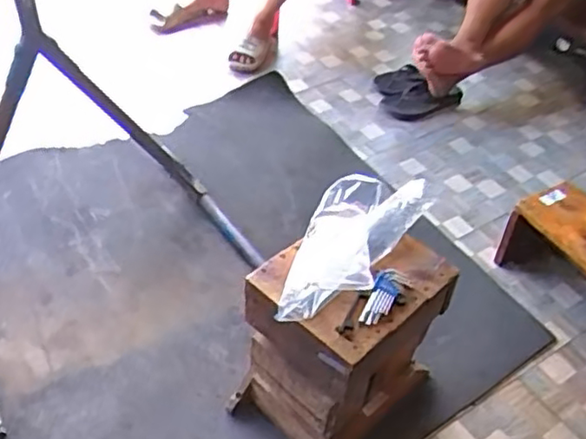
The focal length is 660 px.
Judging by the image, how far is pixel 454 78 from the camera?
2331 millimetres

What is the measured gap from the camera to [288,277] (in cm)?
117.8

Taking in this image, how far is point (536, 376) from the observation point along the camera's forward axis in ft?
5.082

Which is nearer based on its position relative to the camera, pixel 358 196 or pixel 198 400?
pixel 358 196

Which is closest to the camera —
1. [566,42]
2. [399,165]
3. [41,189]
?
[41,189]

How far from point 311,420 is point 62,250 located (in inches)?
35.36

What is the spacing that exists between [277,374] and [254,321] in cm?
15.0

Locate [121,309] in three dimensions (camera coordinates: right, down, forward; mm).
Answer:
(-436, 228, 1663)

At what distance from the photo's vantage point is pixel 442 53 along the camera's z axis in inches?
85.36

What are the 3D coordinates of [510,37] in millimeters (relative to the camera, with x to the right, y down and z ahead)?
(771, -645, 2373)

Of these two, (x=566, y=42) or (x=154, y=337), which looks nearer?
(x=154, y=337)

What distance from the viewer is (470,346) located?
1635mm

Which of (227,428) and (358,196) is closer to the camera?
(358,196)

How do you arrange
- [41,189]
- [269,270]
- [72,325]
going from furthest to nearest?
[41,189] → [72,325] → [269,270]

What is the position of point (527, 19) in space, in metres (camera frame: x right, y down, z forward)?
(0.805, -0.686, 2.295)

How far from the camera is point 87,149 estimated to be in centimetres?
203.5

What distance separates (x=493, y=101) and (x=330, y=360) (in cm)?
168.3

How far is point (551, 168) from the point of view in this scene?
2.146m

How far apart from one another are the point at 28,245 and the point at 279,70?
1124mm

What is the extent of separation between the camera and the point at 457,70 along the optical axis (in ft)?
7.227

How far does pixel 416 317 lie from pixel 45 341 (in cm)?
88.6

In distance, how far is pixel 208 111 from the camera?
2.277 meters

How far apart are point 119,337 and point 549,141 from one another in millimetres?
1488
